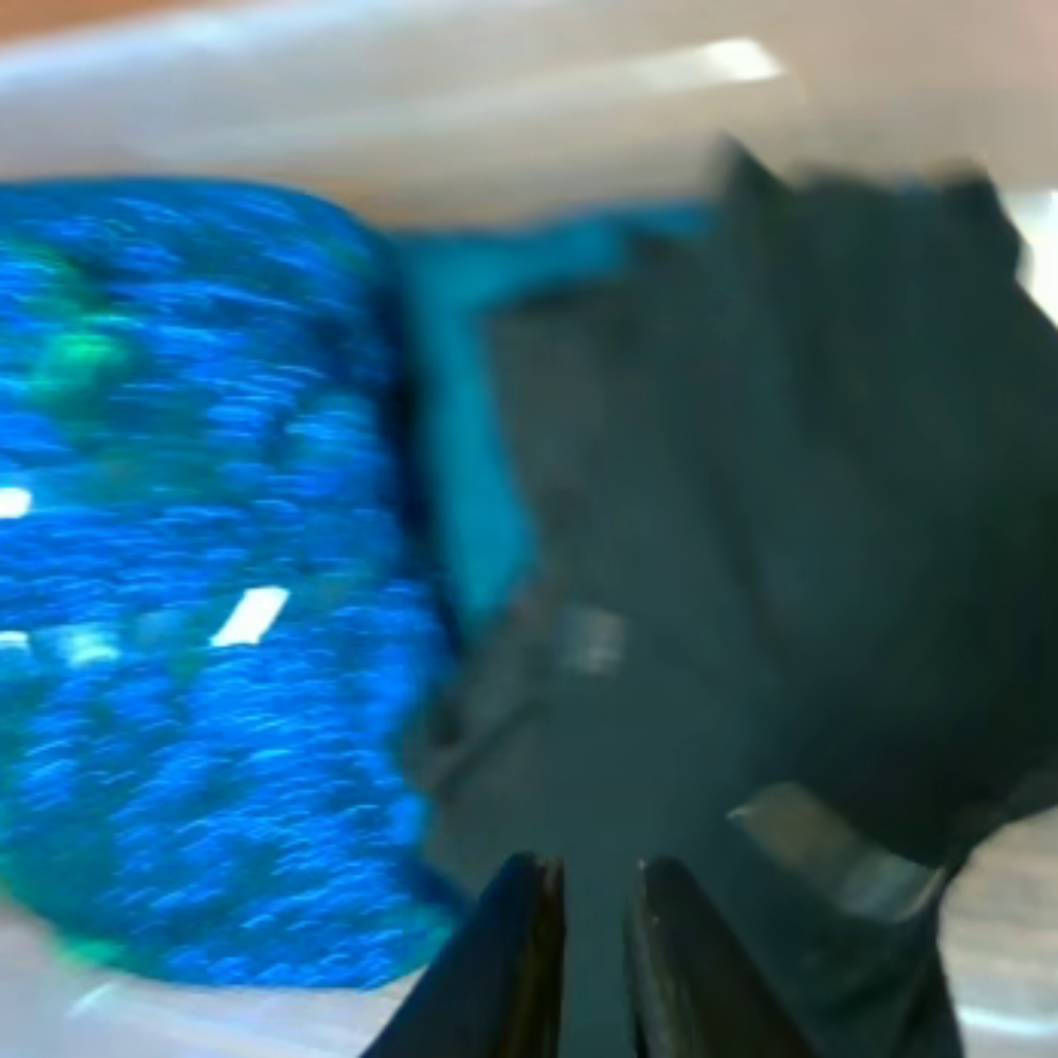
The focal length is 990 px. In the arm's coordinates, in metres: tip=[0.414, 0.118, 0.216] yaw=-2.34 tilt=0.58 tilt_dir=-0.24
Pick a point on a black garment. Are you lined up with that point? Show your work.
Black garment: pixel (846, 522)
Spot straight below the gripper: (754, 762)
Error right in the image ~ 0.017 m
Error up in the image ~ 0.046 m
Image right, in the arm's axes = (cos(yaw), sin(yaw)) = (cos(-2.34), sin(-2.34)) = (-0.696, -0.718)
Image up, in the arm's axes = (-sin(yaw), cos(yaw)) = (0.718, -0.696)
Move = error right * image right + error up * image up = 0.017 * (-0.696, -0.718) + 0.046 * (0.718, -0.696) = (0.021, -0.044) m
New position = tip + move = (0.414, 0.118) + (0.021, -0.044) = (0.435, 0.074) m
Length of the move = sqrt(0.021**2 + (-0.044)**2) = 0.049 m
Lined up (within 0.02 m)? 0.049 >= 0.02, so no
